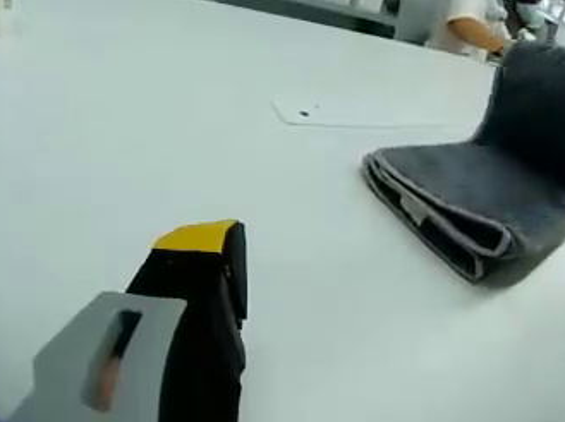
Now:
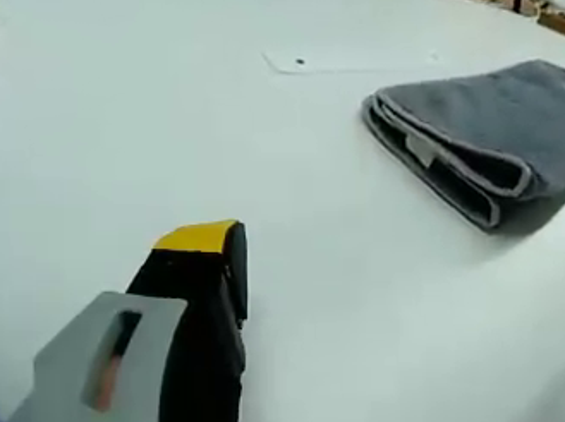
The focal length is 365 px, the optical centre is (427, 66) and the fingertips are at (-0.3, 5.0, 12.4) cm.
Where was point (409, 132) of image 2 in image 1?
[404, 194]
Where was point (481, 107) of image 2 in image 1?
[471, 171]
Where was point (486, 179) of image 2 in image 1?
[471, 239]
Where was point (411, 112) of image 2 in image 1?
[406, 175]
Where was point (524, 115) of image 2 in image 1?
[510, 180]
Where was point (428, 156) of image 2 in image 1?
[420, 216]
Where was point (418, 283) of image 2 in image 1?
[410, 326]
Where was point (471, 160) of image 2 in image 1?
[458, 222]
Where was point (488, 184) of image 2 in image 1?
[473, 244]
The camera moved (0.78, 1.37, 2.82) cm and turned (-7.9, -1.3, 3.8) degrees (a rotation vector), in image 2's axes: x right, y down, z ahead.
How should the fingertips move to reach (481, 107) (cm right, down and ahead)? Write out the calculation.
Match in image 1: (471, 171)
Lens distortion: small
Corrected for the turn = (471, 171) rotated by (7.9, 1.3, -3.8) degrees = (483, 115)
Shift in y = 115 - 107 = 8 px, too small to triangulate
Depth ~ 31.2 cm
Right of the camera = (x - centre x) * depth / focal length = (481 - 427) * 31.2 / 365 = 4.6 cm
Down from the camera = (y - centre y) * depth / focal length = (107 - 66) * 31.2 / 365 = 3.5 cm
Offset = (right, down, depth) - fingertips = (4.6, 3.5, 31.2) - (-0.3, 5.0, 12.4) = (4.9, -1.5, 18.8) cm
Between the fingers? no
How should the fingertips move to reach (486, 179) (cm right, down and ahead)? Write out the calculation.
Match in image 1: (471, 239)
Lens distortion: too large to triangulate
Depth ~ 21.0 cm
Right of the camera ~ 3.6 cm
Down from the camera ~ 6.8 cm
Offset = (right, down, depth) - fingertips = (3.6, 6.8, 21.0) - (-0.3, 5.0, 12.4) = (3.9, 1.8, 8.6) cm
Between the fingers? no
